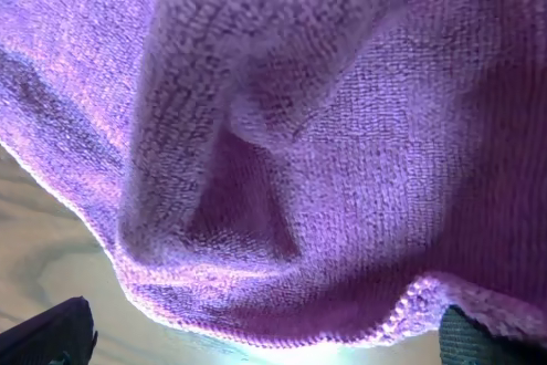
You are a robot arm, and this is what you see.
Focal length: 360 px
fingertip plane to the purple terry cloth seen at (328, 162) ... 33 millimeters
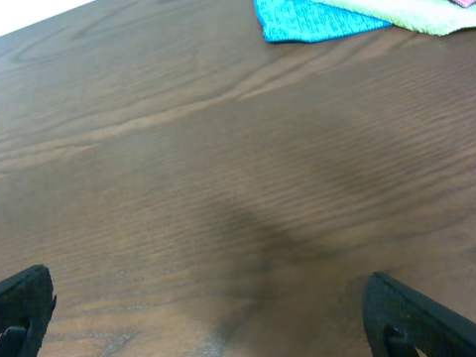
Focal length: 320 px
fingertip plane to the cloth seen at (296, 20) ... 302 millimeters
